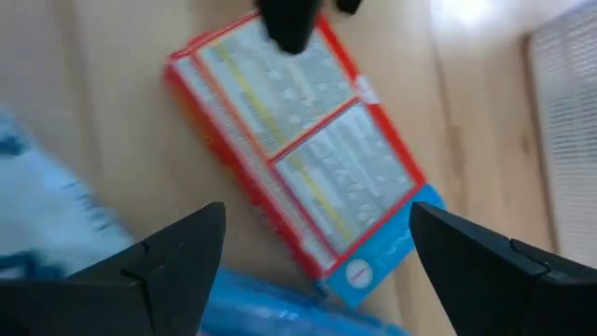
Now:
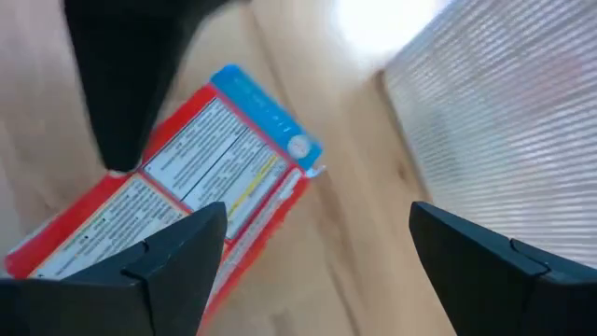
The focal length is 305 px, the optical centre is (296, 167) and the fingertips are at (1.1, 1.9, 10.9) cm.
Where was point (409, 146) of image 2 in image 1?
[540, 117]
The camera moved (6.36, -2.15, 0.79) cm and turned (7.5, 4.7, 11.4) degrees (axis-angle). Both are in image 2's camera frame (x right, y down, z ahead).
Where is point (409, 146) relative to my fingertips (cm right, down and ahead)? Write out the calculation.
Same point in image 1: (540, 117)
Lens distortion: small
Without the rotation = (540, 117) rotated by (-7.5, -4.7, -11.4) degrees = (488, 118)
Shift in x = 488 - 409 = 79 px
Pixels from centre = 488 - 296 = 192 px
Depth = (focal length × move right - pixels from centre × move ahead) / shift = (305 × 6.36 - 192 × 0.79) / 79 = (1939.8 - 151.68) / 79 = 1788.12 / 79 = 22.6 cm
Right of the camera = (x - centre x) × depth / focal length = (409 - 296) × 22.6 / 305 = 8.4 cm
Down from the camera = (y - centre y) × depth / focal length = (146 - 167) × 22.6 / 305 = -1.6 cm
From the fingertips = (right, down, depth) - fingertips = (8.4, -1.6, 22.6) - (1.1, 1.9, 10.9) = (7.3, -3.5, 11.7) cm
Is that point where the fingertips would close? no
